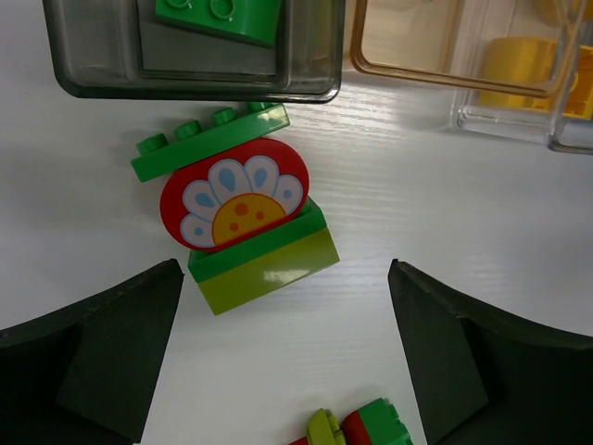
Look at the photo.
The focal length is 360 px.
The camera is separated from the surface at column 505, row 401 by 6.7 centimetres.
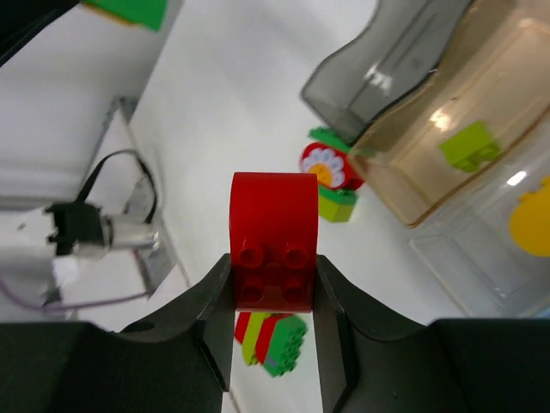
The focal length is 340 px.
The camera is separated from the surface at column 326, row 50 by 36.8 centimetres.
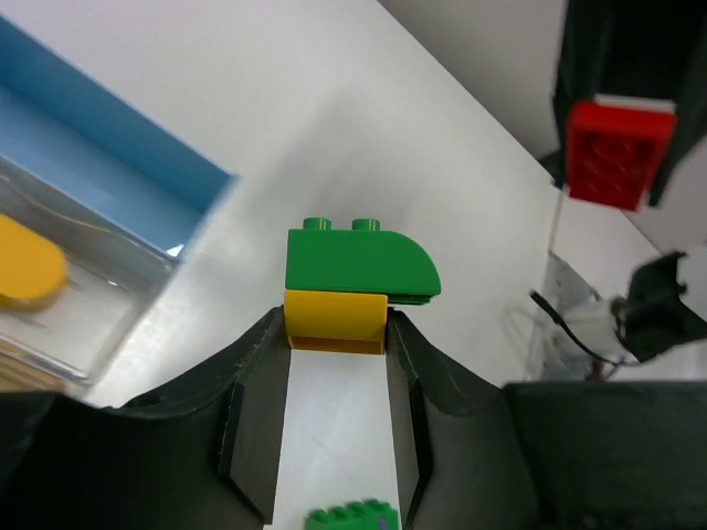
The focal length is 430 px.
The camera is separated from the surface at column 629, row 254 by 69.3 centimetres.
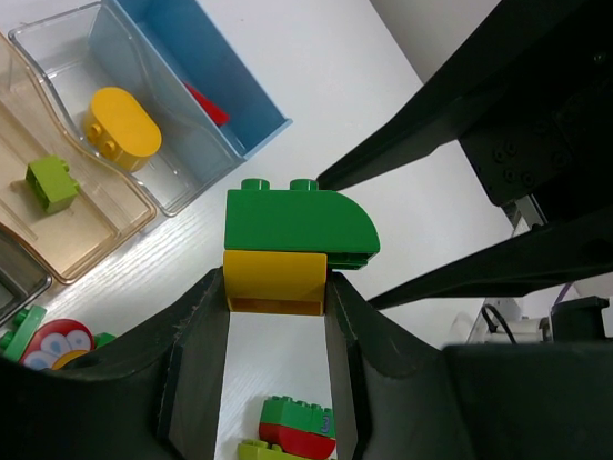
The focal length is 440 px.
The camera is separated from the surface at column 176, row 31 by 40.3 centimetres.
